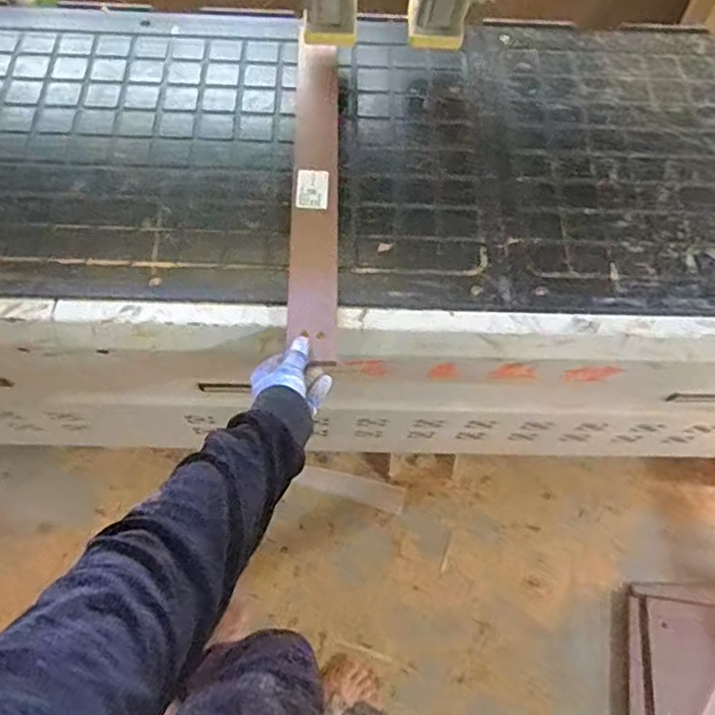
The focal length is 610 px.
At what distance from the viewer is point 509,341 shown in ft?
2.575

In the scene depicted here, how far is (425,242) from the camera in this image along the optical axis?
0.806 meters

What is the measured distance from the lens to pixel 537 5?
1931 millimetres

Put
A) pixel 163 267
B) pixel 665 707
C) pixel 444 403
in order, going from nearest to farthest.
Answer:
pixel 163 267 → pixel 444 403 → pixel 665 707

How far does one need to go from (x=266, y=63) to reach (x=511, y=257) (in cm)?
48.8

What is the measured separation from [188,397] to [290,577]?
0.641 metres

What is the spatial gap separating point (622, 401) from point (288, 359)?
23.79 inches

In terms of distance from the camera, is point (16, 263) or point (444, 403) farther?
point (444, 403)

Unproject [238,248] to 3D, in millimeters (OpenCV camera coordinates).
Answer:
(-157, -144, 787)

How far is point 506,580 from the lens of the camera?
4.718 ft

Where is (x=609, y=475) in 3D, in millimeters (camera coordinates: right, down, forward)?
(611, 283, 1521)

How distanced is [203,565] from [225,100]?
2.325 ft

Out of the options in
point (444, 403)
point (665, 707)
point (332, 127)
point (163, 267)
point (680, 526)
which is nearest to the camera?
point (163, 267)

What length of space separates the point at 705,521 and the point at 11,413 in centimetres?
152.6

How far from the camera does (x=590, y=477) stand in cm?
151.8

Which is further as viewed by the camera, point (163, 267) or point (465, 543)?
point (465, 543)

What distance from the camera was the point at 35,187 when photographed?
827 mm

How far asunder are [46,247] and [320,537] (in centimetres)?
93.1

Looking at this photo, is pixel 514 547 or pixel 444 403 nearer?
pixel 444 403

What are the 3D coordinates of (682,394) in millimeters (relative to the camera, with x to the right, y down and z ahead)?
(512, 56, 982)

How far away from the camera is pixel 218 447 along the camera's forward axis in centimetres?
52.2

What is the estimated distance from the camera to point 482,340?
787 mm

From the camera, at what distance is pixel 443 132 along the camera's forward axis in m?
0.879
